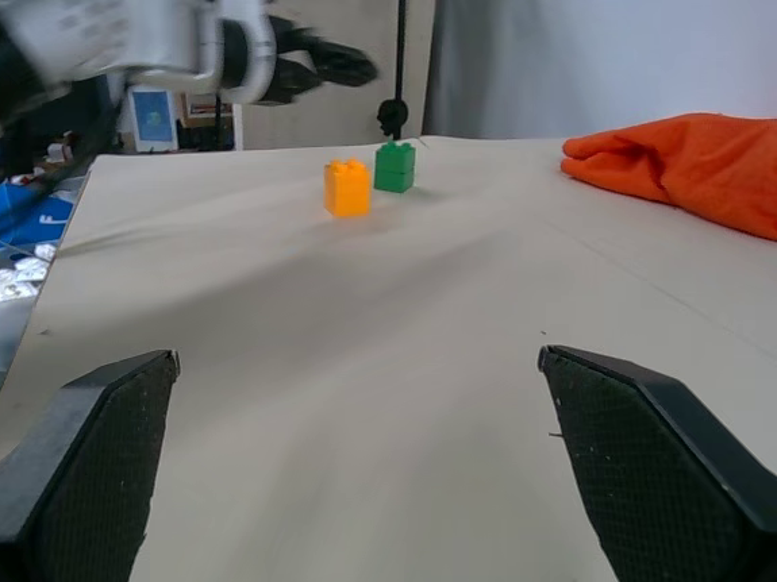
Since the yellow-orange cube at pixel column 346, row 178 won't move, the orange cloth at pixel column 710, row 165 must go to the left in the image to meet it.
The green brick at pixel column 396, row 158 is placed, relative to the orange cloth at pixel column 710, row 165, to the left in this shot.
